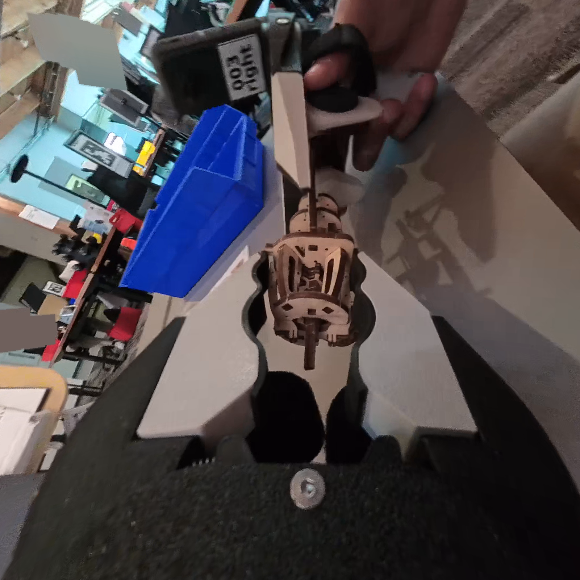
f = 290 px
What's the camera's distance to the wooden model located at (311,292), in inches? 4.5
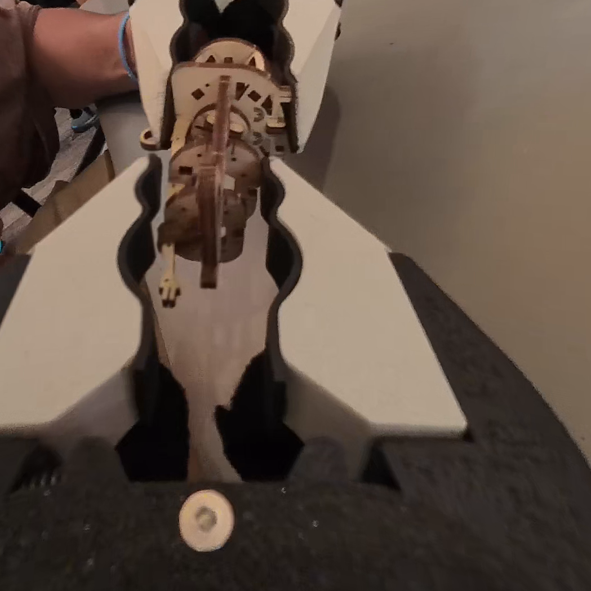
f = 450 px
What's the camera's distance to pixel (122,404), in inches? 2.8
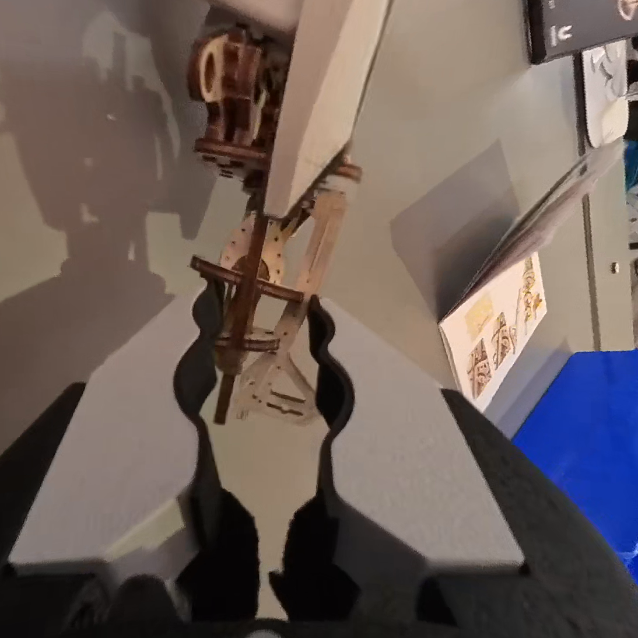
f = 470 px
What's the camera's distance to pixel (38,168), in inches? 5.5
